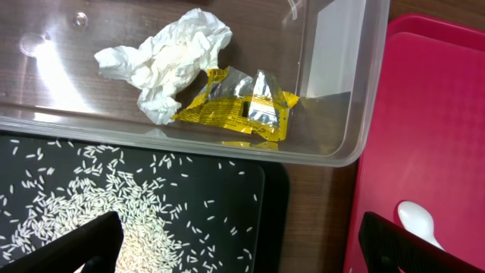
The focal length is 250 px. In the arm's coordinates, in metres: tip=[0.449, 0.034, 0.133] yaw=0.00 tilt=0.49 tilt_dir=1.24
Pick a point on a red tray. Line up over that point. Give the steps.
Red tray: at (421, 165)
Spot straight below the gripper: (216, 174)
Gap right in the image ≈ 0.233 m
Gap up in the image ≈ 0.005 m
Image right, in the arm's axes = (cos(yaw), sin(yaw)) = (cos(0.00), sin(0.00)) = (1.000, 0.000)
Image up, in the arm's axes = (-sin(yaw), cos(yaw)) = (0.000, 1.000)
Move = gap right × image right + gap up × image up = 0.233 × (1.000, 0.000) + 0.005 × (0.000, 1.000) = (0.233, 0.005) m
Goal = tip + move = (0.449, 0.034) + (0.233, 0.005) = (0.682, 0.039) m
Length of the move = √(0.233² + 0.005²) = 0.233 m
Already lined up (within 0.02 m)? 0.233 ≥ 0.02, so no
